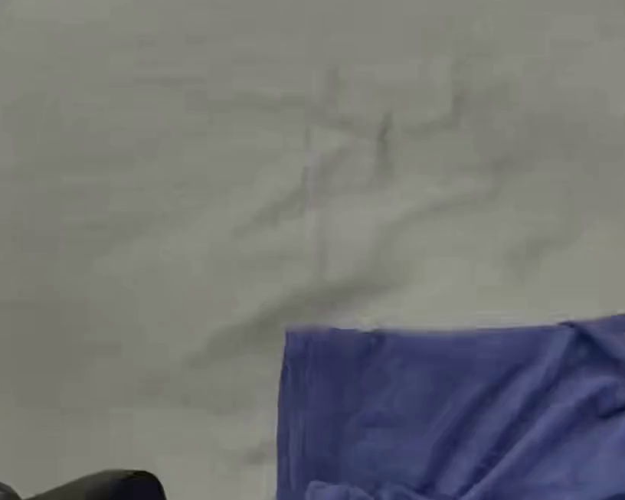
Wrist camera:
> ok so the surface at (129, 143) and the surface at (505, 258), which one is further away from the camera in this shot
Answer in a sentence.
Of the surface at (129, 143) and the surface at (505, 258), the one sitting further away is the surface at (129, 143).
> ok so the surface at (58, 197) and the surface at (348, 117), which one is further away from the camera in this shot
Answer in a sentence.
Of the surface at (58, 197) and the surface at (348, 117), the one sitting further away is the surface at (348, 117).
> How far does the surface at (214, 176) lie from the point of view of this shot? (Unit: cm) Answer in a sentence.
In camera coordinates, the surface at (214, 176) has a depth of 36.6 cm.
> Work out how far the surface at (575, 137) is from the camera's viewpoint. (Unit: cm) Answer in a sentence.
The surface at (575, 137) is at a depth of 41.6 cm.
